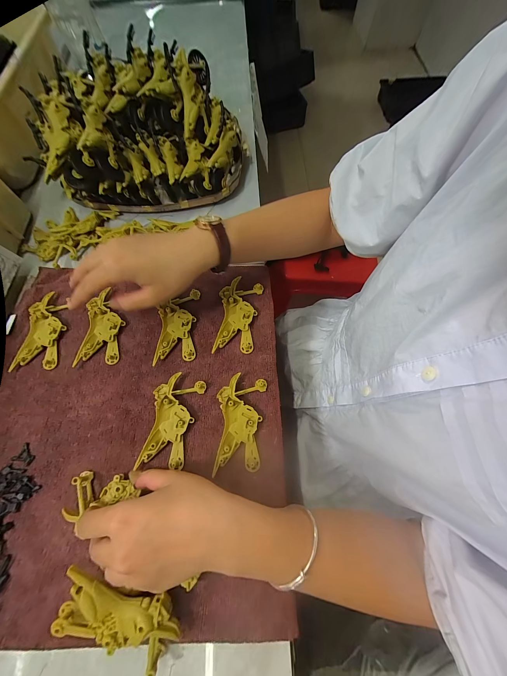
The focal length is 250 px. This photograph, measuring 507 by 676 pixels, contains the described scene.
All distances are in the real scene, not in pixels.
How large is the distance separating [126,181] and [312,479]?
19.97 inches

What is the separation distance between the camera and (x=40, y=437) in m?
0.272

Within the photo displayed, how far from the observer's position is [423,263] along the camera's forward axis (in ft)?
0.661

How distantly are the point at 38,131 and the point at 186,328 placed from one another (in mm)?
334

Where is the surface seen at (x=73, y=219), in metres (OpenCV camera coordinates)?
(-0.281, -0.186, 0.385)

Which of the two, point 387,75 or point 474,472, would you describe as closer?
point 474,472

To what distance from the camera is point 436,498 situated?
0.653ft

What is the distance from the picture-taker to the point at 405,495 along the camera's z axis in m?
0.229

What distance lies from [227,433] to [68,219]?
405 mm

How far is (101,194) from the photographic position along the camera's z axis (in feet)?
1.181

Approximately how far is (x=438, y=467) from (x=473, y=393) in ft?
0.195

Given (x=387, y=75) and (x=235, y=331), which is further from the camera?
(x=387, y=75)

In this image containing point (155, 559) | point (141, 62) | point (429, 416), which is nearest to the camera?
point (155, 559)

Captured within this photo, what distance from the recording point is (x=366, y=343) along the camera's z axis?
26.9 centimetres

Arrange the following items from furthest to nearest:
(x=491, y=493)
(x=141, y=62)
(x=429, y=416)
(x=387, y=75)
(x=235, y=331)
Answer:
(x=387, y=75)
(x=141, y=62)
(x=235, y=331)
(x=429, y=416)
(x=491, y=493)

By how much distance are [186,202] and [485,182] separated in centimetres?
34.6

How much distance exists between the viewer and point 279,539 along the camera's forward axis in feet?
0.608

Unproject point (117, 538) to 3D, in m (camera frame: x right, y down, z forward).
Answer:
(-0.096, 0.141, 0.173)

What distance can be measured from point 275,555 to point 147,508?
0.334 ft

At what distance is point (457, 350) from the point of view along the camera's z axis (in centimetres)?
18.0

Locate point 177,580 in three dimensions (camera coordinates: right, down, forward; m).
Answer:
(-0.055, 0.175, 0.177)

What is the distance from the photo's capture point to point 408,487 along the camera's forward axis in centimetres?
22.7

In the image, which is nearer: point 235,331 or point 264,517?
point 264,517
